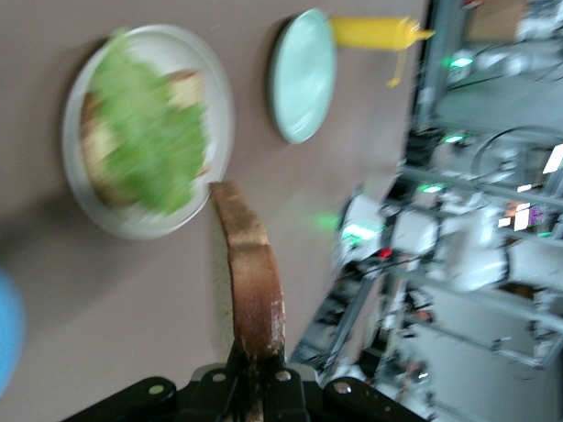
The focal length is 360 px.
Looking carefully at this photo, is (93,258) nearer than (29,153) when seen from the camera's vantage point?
No

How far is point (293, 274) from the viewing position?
831 millimetres

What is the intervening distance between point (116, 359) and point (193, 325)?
13.0 cm

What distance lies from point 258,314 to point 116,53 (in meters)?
0.262

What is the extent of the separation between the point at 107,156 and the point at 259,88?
0.280 meters

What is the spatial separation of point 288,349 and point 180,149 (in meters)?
0.737

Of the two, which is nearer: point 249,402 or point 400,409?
point 400,409

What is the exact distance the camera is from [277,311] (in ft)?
0.414

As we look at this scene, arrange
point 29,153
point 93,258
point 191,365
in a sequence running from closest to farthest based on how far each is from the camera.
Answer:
point 29,153 → point 93,258 → point 191,365

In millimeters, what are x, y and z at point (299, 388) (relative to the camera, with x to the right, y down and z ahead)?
(6, 56, 110)

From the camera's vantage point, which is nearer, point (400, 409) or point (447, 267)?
point (400, 409)

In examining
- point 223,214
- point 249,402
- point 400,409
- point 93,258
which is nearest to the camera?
point 400,409

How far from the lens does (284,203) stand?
0.688 m

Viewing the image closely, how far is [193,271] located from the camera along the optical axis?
487 mm

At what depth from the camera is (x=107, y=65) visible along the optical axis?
283mm

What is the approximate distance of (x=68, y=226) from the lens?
313 millimetres

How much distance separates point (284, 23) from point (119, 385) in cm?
53.8

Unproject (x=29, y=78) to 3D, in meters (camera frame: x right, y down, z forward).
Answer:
(-0.184, -0.097, 0.259)

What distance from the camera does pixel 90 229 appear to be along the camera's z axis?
33.4 cm

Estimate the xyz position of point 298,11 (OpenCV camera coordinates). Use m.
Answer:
(0.027, -0.312, 0.555)

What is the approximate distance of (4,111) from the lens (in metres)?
0.250

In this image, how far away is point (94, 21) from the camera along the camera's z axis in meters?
0.289

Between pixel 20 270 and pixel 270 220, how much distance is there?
417 millimetres
